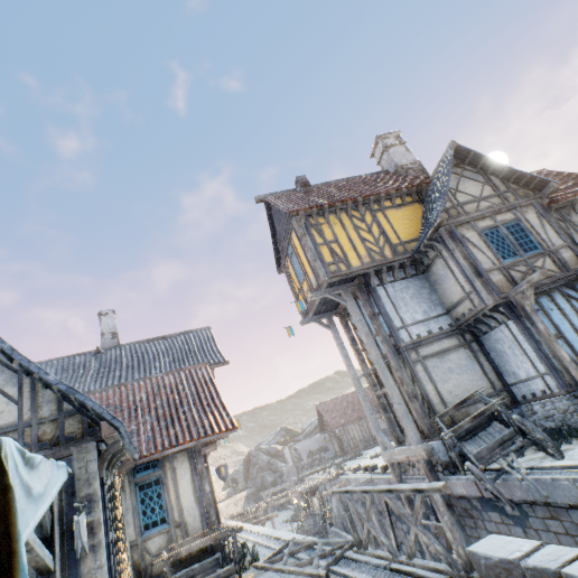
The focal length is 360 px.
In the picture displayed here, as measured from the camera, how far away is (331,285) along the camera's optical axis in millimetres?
13720

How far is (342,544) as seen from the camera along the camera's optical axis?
7.71 meters

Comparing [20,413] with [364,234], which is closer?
[20,413]

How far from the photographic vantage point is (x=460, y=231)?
12643 mm

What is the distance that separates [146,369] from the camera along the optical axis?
1776cm

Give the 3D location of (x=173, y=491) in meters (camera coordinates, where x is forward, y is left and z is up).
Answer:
(10.88, 3.45, -5.92)

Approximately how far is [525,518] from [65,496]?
968 cm

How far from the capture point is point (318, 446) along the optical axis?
44655 millimetres

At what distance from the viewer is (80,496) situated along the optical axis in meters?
6.12

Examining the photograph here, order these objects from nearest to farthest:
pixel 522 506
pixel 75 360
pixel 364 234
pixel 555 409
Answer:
pixel 522 506 → pixel 555 409 → pixel 364 234 → pixel 75 360

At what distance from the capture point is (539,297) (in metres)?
11.9

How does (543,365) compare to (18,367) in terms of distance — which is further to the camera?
(543,365)

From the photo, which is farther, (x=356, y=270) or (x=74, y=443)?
(x=356, y=270)

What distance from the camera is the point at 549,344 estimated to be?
423 inches

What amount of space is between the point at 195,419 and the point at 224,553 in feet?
12.3

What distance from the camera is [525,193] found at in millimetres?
13558

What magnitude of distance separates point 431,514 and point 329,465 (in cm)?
2679

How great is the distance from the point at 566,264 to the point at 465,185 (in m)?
4.20

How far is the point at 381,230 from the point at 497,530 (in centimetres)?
981

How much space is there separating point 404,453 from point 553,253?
328 inches

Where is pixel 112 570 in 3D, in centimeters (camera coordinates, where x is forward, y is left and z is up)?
(602, 288, -455)

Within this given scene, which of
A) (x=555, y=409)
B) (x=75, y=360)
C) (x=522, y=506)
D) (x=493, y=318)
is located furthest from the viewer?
(x=75, y=360)

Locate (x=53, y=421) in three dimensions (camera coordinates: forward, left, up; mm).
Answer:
(6696, 4427, -2461)
